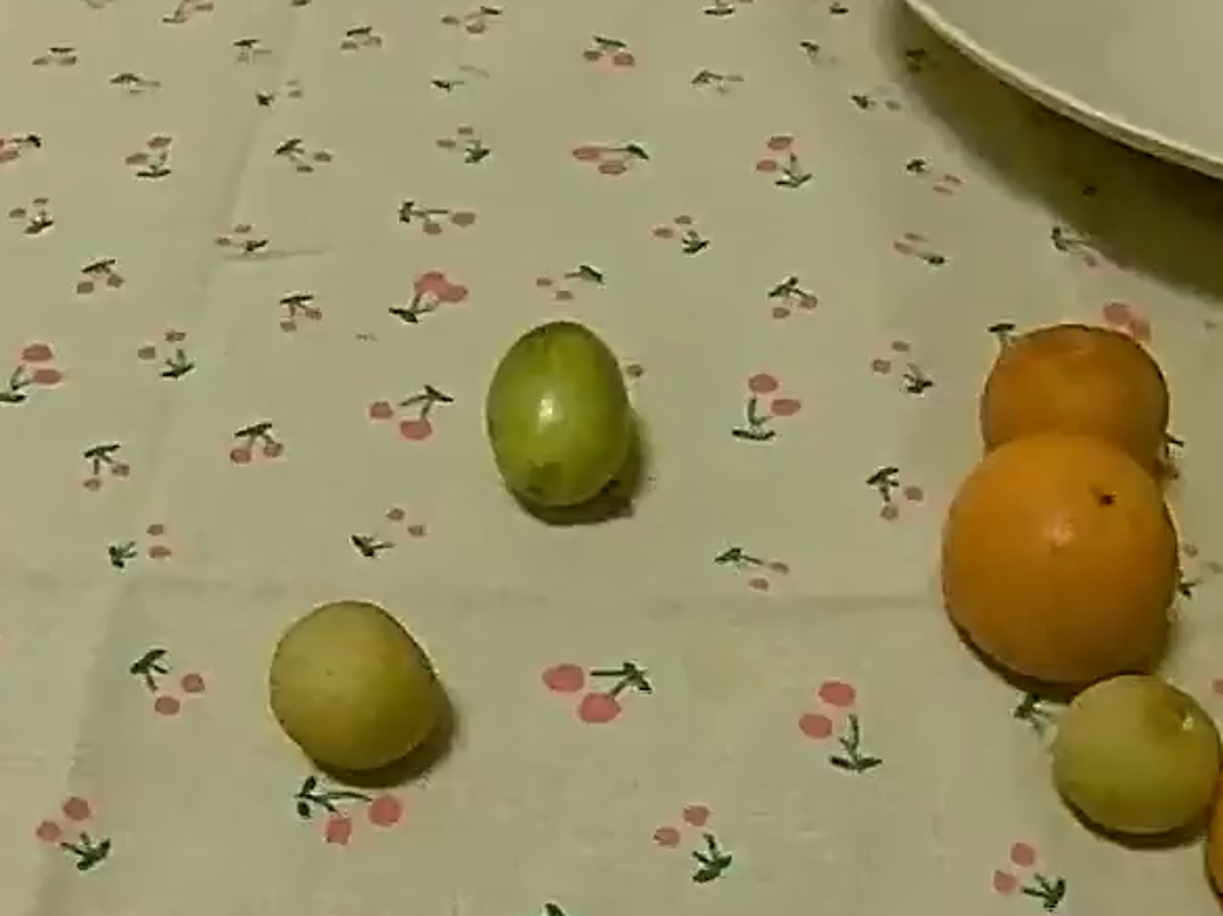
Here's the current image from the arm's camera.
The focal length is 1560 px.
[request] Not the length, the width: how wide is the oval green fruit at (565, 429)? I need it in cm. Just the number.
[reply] 2.6
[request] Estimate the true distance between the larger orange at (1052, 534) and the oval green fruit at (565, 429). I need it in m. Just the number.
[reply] 0.088
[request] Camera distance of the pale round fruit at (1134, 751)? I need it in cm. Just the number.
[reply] 23.0
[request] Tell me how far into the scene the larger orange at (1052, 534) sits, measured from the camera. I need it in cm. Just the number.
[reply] 24.4
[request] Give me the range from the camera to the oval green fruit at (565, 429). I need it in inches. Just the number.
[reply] 11.0
